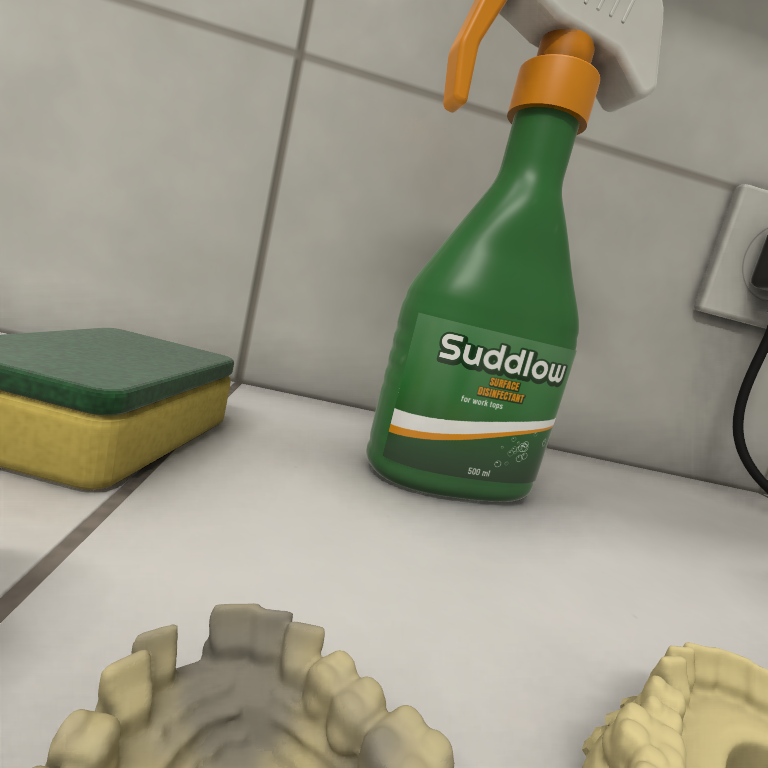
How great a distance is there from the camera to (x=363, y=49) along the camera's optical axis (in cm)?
28.1

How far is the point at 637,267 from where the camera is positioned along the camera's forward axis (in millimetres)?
322

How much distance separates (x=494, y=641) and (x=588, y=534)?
10.2cm

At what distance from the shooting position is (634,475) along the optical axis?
0.326 metres

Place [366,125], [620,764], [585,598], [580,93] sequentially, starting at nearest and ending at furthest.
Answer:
1. [620,764]
2. [585,598]
3. [580,93]
4. [366,125]

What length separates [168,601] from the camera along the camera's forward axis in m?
0.107

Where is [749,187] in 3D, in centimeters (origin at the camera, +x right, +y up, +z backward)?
(23.6, 12.7, -30.9)

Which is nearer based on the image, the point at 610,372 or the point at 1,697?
the point at 1,697

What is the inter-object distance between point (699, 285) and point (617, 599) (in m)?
0.262

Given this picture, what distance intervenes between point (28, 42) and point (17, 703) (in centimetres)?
33.6

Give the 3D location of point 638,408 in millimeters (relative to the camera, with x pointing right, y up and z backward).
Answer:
(183, -18, -343)

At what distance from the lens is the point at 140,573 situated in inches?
4.47

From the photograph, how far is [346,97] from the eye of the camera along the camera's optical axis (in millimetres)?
285

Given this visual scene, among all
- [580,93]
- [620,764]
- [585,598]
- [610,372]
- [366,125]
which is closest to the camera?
[620,764]

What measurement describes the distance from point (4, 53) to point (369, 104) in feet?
0.669

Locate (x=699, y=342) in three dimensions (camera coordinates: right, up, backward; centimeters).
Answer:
(22.3, 2.9, -33.7)

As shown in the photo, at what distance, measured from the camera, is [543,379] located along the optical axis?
201mm

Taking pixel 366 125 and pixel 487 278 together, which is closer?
pixel 487 278

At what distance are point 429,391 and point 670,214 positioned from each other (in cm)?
24.1

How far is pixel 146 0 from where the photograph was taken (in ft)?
0.874

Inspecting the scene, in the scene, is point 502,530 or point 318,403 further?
point 318,403

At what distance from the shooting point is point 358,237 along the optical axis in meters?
0.302

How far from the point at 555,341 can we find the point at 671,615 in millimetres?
105
